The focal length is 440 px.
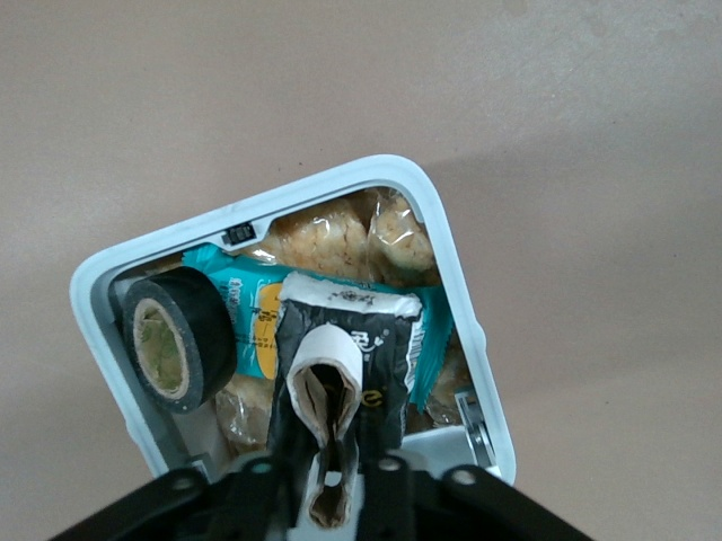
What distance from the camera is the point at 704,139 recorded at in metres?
0.25

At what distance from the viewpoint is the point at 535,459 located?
0.983 ft

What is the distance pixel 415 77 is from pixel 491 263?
12.1 cm

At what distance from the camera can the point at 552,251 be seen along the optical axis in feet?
0.89

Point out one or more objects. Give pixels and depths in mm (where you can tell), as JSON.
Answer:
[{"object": "crumpled dark wrapper", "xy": [387, 370], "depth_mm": 158}, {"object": "black tape ring", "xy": [175, 338]}]

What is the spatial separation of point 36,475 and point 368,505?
14.18 inches

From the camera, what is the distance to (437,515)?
0.345 ft

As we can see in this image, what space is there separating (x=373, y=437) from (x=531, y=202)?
0.617 feet

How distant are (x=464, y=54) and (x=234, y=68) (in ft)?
0.45

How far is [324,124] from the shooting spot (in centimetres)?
26.4

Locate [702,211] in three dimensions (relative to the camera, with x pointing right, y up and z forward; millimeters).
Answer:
(202, 36, 258)

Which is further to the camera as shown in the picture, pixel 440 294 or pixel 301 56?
pixel 301 56

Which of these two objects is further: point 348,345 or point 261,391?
point 261,391

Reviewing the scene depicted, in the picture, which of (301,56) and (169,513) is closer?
(169,513)

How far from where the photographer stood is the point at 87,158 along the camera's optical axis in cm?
27.9

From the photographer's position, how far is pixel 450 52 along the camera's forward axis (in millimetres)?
251

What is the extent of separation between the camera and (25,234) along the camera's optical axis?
29.3cm

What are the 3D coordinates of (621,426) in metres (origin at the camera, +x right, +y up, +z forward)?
(0.172, -0.104, 0.290)
